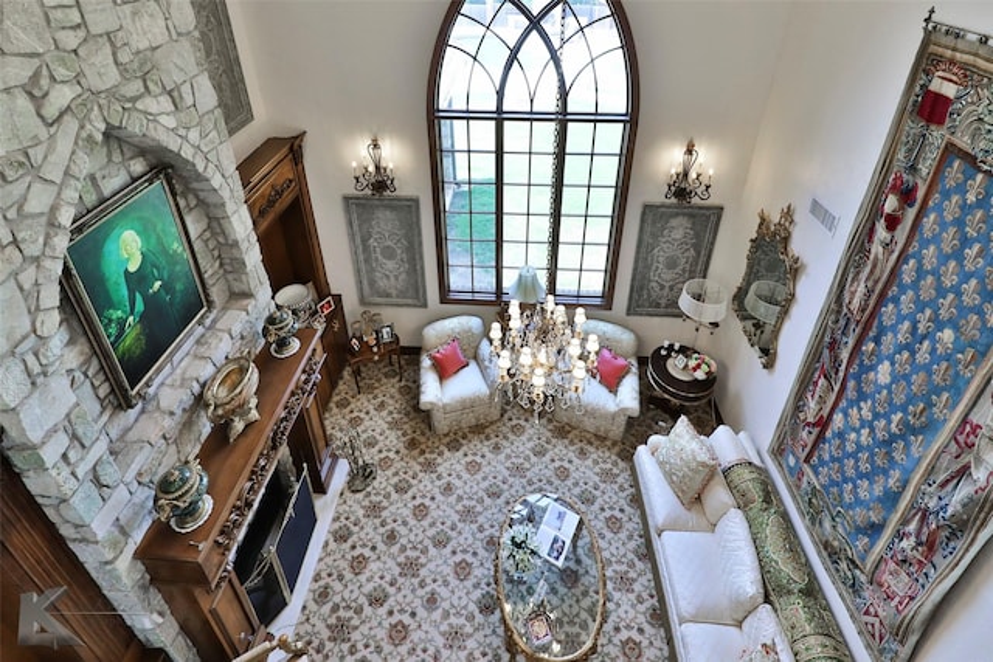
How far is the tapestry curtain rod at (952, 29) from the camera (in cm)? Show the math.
Edge pixels: (927, 14), (992, 45)
Actual span ≈ 37.9 cm
Span in pixels = √((992 − 927)² + (45 − 14)²) = 72 px
Focal length ≈ 580 px
Depth = focal length × actual span / span in pixels = 580 × 37.9 / 72 = 305.3 cm
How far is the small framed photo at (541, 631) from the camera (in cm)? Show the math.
Edge pixels: (540, 610), (540, 647)
Actual span ≈ 26.0 cm
Span in pixels = 647 − 610 = 37 px
Depth = focal length × actual span / span in pixels = 580 × 26.0 / 37 = 407.6 cm
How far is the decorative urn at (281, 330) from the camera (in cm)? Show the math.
Edge pixels: (281, 306), (281, 359)
Actual span ≈ 41.0 cm
Span in pixels = 359 − 306 = 53 px
Depth = focal length × actual span / span in pixels = 580 × 41.0 / 53 = 448.7 cm
